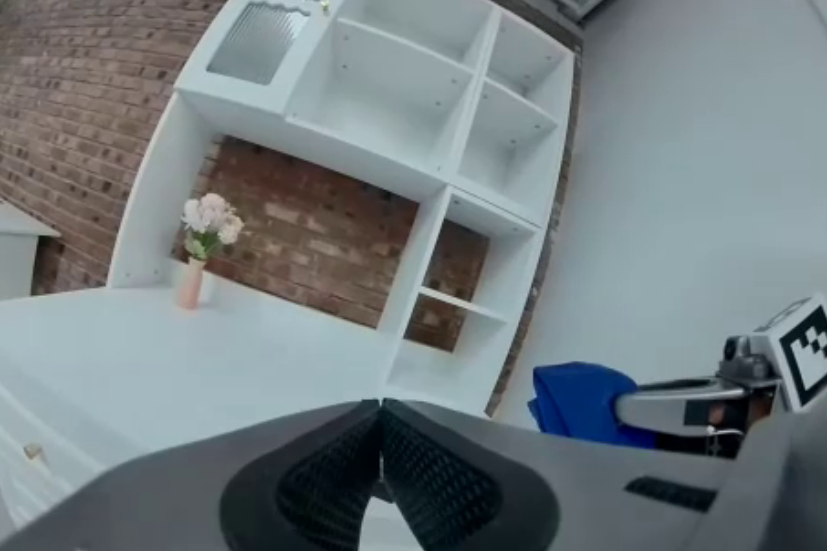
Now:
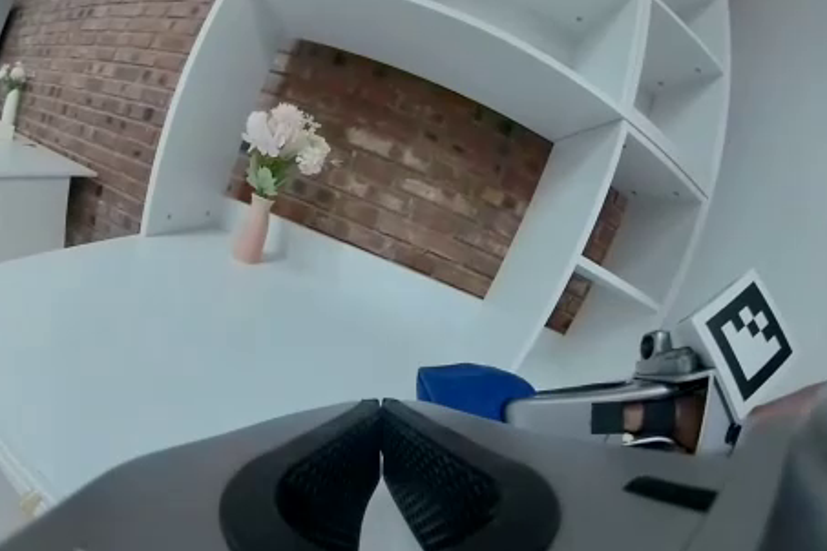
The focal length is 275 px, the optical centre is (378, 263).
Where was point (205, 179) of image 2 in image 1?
[154, 246]
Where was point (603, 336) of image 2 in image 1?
[477, 352]
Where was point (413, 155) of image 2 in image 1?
[315, 222]
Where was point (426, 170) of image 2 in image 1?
[325, 232]
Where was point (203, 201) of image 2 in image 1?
[153, 263]
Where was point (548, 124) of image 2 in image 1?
[413, 192]
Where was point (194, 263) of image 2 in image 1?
[147, 308]
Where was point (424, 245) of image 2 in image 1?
[328, 290]
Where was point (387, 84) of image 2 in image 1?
[294, 168]
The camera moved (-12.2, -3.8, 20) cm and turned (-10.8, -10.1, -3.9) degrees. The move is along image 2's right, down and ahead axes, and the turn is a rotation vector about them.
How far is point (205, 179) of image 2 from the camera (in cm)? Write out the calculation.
Match in image 1: (154, 246)
Lens distortion: too large to triangulate
Depth by eye ~ 52.5 cm
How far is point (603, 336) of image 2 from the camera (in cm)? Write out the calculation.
Match in image 1: (477, 352)
Lens distortion: too large to triangulate
Depth by eye ~ 52.6 cm
